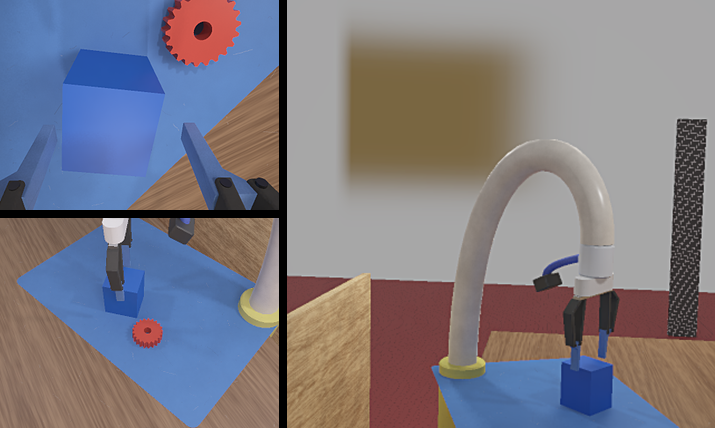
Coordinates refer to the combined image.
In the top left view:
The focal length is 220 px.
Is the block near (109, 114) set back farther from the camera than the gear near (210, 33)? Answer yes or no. No
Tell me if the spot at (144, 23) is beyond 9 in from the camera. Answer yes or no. No
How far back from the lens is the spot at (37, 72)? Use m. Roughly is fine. I'd estimate 0.19 m.
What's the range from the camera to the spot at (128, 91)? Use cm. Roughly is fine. Its depth is about 12 cm.
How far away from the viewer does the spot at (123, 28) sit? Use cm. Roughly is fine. Depth: 18 cm.
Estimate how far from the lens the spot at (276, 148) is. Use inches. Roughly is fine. That's 10 in.
